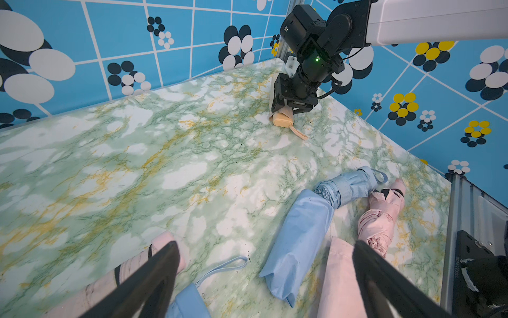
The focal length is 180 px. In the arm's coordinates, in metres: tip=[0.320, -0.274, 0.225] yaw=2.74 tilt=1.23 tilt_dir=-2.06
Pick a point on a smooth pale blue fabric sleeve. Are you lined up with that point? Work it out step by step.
Smooth pale blue fabric sleeve: at (299, 240)
Where the gripper would land if lowered straight down: (226, 296)
Gap right in the image: about 0.098 m
Gap up in the image: about 0.062 m
Image right, in the arm's axes = (cos(yaw), sin(yaw)) = (cos(2.74), sin(2.74)) = (-0.920, 0.391)
Image up, in the arm's axes = (-sin(yaw), cos(yaw)) = (-0.391, -0.920)
Move = gap right * image right + gap up * image up = 0.098 * (-0.920, 0.391) + 0.062 * (-0.391, -0.920) = (-0.114, -0.019) m
Goal = tip + move = (0.320, -0.274) + (-0.114, -0.019) = (0.206, -0.293) m
Length of the move = sqrt((-0.114)^2 + (-0.019)^2) = 0.116 m
Lined up (within 0.02 m)? 0.116 >= 0.02, so no
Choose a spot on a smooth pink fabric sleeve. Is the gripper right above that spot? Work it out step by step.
Smooth pink fabric sleeve: at (341, 303)
Where the gripper would land if lowered straight down: (226, 296)
Gap right in the image: about 0.154 m
Gap up in the image: about -0.006 m
Image right, in the arm's axes = (cos(yaw), sin(yaw)) = (cos(2.74), sin(2.74)) = (-0.920, 0.391)
Image up, in the arm's axes = (-sin(yaw), cos(yaw)) = (-0.391, -0.920)
Move = gap right * image right + gap up * image up = 0.154 * (-0.920, 0.391) + (-0.006) * (-0.391, -0.920) = (-0.139, 0.066) m
Goal = tip + move = (0.320, -0.274) + (-0.139, 0.066) = (0.181, -0.208) m
Length of the move = sqrt((-0.139)^2 + 0.066^2) = 0.154 m
Lined up (within 0.02 m)? 0.154 >= 0.02, so no
